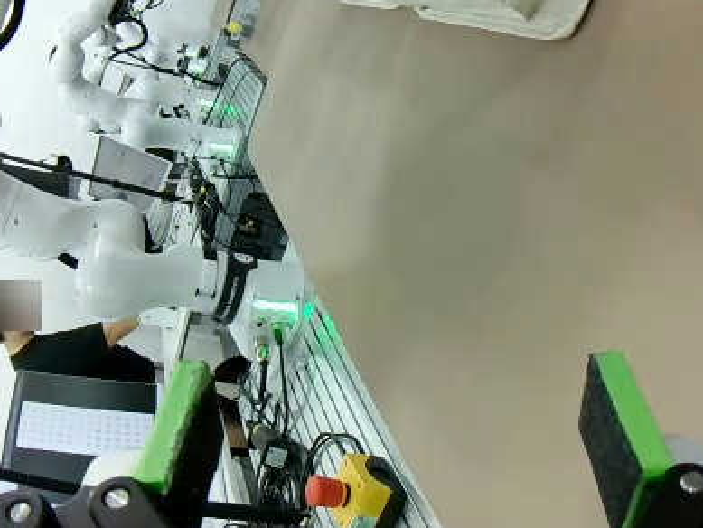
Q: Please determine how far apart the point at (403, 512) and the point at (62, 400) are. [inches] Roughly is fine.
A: Roughly 40in.
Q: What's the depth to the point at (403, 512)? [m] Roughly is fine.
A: Close to 0.74m.
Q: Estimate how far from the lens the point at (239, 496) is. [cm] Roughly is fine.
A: Close to 126cm.
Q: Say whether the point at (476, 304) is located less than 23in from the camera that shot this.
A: yes
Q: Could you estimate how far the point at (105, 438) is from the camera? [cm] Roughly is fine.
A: The camera is 136cm from the point at (105, 438).
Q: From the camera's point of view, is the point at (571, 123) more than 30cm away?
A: yes
